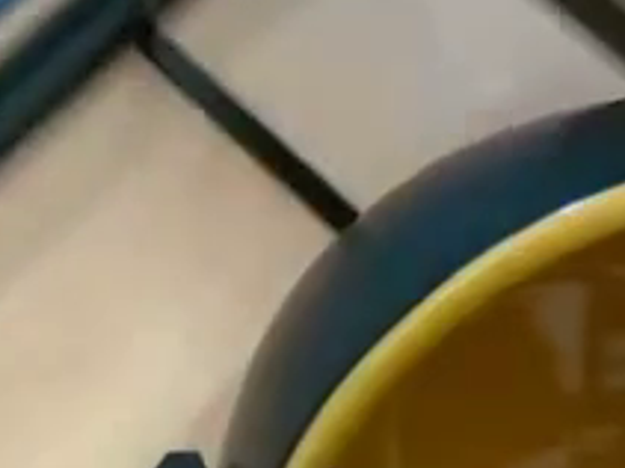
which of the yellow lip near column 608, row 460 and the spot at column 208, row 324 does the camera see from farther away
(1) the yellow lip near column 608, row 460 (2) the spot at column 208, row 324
2
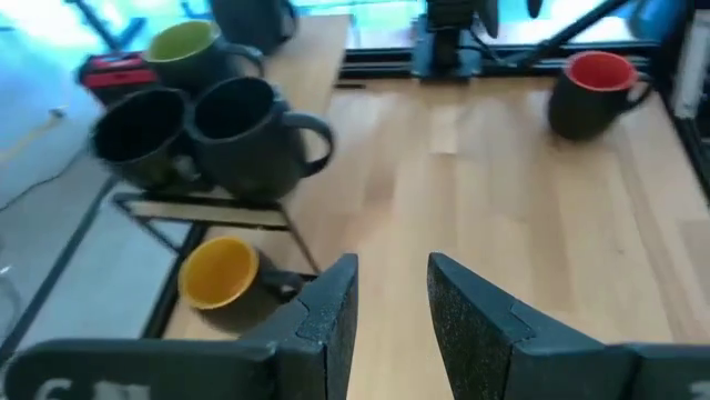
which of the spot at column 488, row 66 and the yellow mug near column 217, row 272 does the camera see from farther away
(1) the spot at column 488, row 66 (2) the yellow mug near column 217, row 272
1
